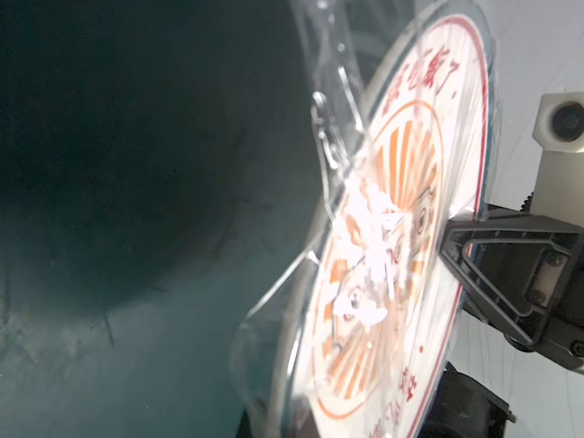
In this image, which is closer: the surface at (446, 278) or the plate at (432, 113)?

the plate at (432, 113)

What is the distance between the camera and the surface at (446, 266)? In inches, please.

about 8.5 in

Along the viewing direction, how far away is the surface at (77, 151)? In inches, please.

about 5.5 in

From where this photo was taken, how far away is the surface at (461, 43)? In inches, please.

about 5.4 in

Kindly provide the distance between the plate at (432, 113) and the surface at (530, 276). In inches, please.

about 5.9 in

